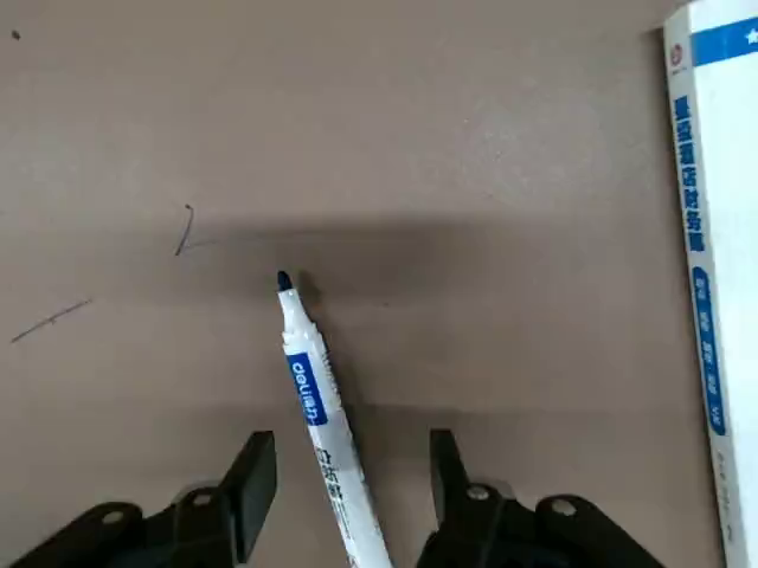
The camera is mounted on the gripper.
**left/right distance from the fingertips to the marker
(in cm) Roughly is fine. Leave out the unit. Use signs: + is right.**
-1

